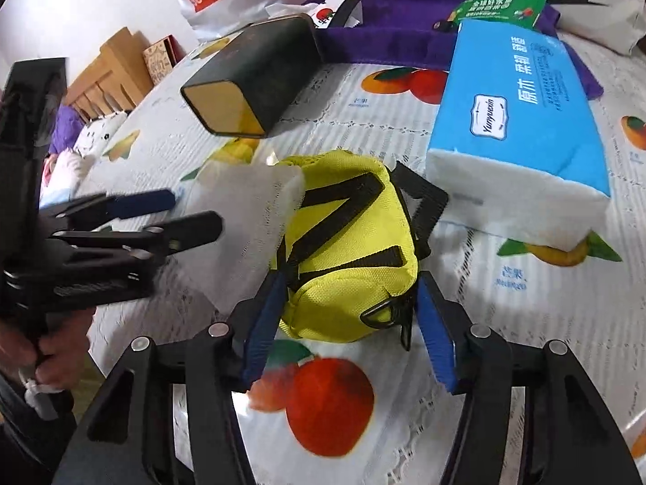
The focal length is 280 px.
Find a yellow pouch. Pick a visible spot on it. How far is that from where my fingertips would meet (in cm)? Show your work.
Where the fingertips would meet: at (351, 282), depth ≈ 12.9 cm
Yellow pouch: at (352, 247), depth ≈ 12.9 cm
Forward = object depth - fingertip depth = 12.9 - 12.9 = 0.0 cm
Right of the fingertips ≈ 0.0 cm
Down from the fingertips ≈ -1.7 cm
Total distance = √(forward² + right² + down²) = √(0.0² + 0.0² + (-1.7)²) = 1.7 cm
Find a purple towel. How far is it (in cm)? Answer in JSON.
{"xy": [397, 34], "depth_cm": 21.2}
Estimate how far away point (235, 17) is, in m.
0.383
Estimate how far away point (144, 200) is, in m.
0.172
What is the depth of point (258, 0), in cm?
36.2
